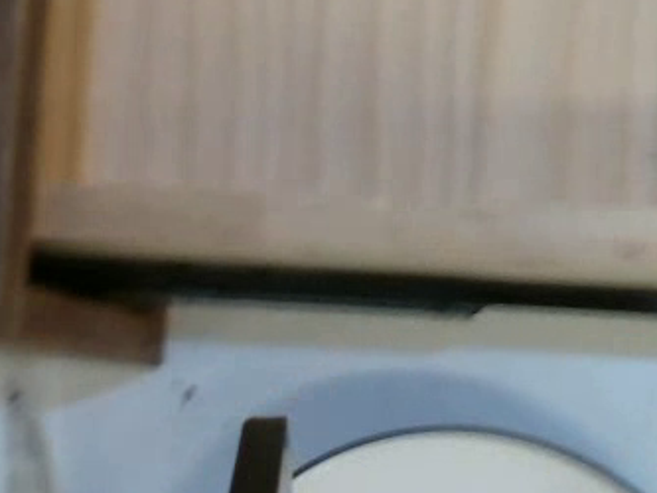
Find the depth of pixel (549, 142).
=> About 38.6 cm.
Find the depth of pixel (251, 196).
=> About 30.6 cm.
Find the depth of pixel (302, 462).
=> About 40.7 cm.
